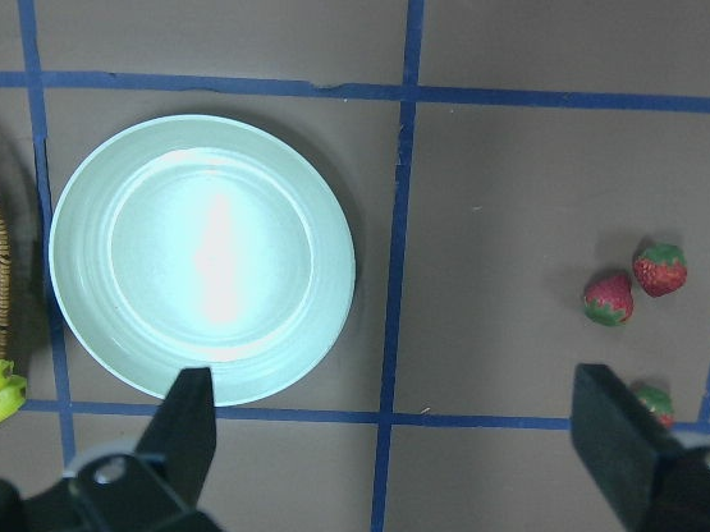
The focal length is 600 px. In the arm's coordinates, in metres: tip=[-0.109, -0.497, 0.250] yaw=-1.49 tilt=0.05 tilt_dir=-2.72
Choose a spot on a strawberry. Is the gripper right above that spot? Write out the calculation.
Strawberry: pixel (659, 267)
Spot straight below the gripper: (368, 197)
Gap right in the image ≈ 0.187 m
Gap up in the image ≈ -0.044 m
Image right, in the arm's axes = (cos(yaw), sin(yaw)) = (cos(-1.49), sin(-1.49)) = (0.081, -0.997)
Image up, in the arm's axes = (-sin(yaw), cos(yaw)) = (0.997, 0.081)
Move = gap right × image right + gap up × image up = 0.187 × (0.081, -0.997) + (-0.044) × (0.997, 0.081) = (-0.029, -0.190) m
Goal = tip + move = (-0.109, -0.497) + (-0.029, -0.190) = (-0.138, -0.687) m
Distance to move = √((-0.029)² + (-0.190)²) = 0.192 m
Lined up (within 0.02 m)? 0.192 ≥ 0.02, so no
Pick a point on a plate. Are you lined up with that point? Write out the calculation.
Plate: pixel (201, 244)
Spot straight below the gripper: (368, 197)
Gap right in the image ≈ -0.113 m
Gap up in the image ≈ -0.029 m
Image right, in the arm's axes = (cos(yaw), sin(yaw)) = (cos(-1.49), sin(-1.49)) = (0.081, -0.997)
Image up, in the arm's axes = (-sin(yaw), cos(yaw)) = (0.997, 0.081)
Move = gap right × image right + gap up × image up = -0.113 × (0.081, -0.997) + (-0.029) × (0.997, 0.081) = (-0.038, 0.110) m
Goal = tip + move = (-0.109, -0.497) + (-0.038, 0.110) = (-0.147, -0.387) m
Distance to move = √((-0.038)² + 0.110²) = 0.116 m
Lined up (within 0.02 m)? 0.116 ≥ 0.02, so no
